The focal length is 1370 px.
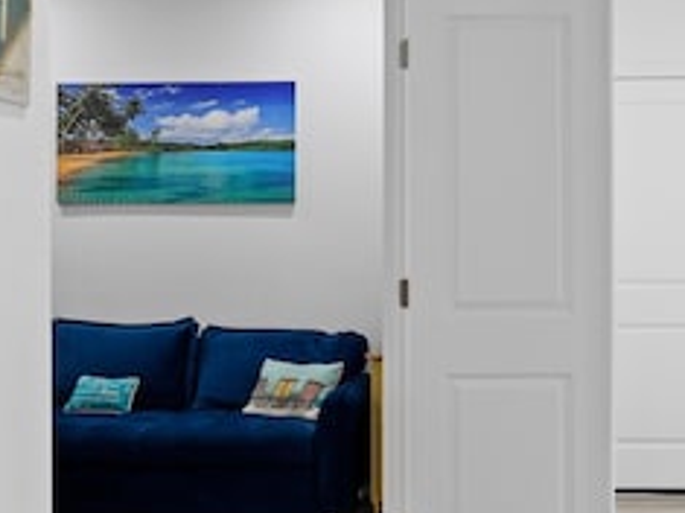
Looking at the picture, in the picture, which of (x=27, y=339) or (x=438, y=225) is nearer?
(x=27, y=339)

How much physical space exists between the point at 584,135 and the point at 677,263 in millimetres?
2788

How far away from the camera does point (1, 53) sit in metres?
1.95

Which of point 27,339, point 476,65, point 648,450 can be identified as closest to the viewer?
point 27,339

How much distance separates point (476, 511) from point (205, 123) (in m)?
3.23

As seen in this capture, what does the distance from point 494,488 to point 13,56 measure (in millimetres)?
2546

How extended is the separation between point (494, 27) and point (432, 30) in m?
0.19

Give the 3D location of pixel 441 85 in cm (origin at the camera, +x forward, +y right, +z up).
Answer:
(415, 30, 52)

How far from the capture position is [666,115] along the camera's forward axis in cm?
673

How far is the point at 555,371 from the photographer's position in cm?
413

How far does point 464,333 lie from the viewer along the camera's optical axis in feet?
13.6

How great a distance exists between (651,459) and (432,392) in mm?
2895

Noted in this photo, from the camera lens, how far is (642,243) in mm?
6756

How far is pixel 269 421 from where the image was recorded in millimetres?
5898

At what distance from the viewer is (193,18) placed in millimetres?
6846

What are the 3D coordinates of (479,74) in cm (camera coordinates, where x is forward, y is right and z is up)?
(414, 42, 55)

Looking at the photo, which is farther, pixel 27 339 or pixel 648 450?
pixel 648 450

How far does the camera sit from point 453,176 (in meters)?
4.15

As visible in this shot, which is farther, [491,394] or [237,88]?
[237,88]

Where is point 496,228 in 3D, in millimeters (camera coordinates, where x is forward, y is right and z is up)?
(4138, 470, 84)

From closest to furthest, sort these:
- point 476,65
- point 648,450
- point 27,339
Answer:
point 27,339, point 476,65, point 648,450

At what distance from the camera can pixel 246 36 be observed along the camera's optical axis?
22.3 feet

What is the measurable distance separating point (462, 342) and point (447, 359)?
69mm
